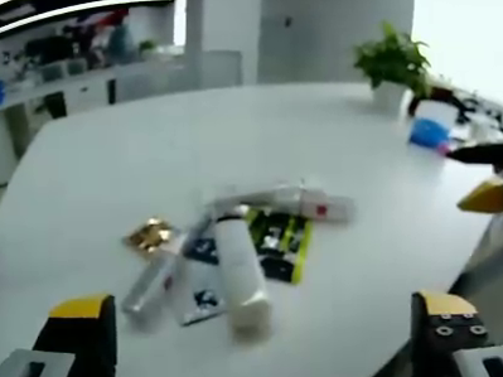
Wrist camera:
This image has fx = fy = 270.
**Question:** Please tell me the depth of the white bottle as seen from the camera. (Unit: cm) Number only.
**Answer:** 24.2

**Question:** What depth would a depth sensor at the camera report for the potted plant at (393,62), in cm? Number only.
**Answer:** 88.4

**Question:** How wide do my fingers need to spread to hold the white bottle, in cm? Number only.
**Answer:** 3.8

